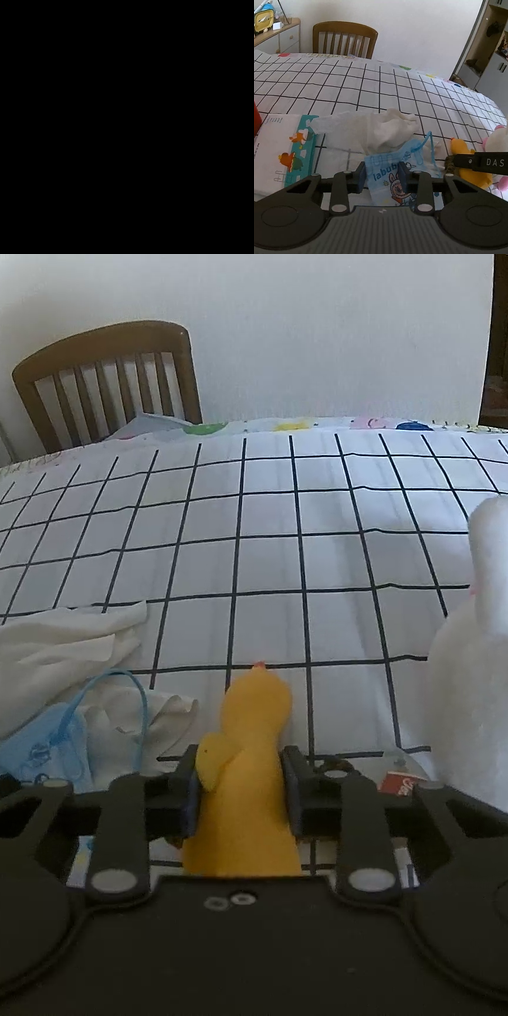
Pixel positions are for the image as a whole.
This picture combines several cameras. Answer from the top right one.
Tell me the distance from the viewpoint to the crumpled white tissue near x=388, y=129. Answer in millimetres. approximately 166 millimetres
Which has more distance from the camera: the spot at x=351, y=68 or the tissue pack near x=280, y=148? the spot at x=351, y=68
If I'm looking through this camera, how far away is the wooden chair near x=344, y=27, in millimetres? approximately 756 millimetres
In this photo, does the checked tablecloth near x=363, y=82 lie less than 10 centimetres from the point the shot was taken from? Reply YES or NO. NO
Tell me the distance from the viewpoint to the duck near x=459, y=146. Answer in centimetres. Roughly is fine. approximately 20 centimetres
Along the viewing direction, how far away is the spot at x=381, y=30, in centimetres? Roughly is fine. approximately 87 centimetres
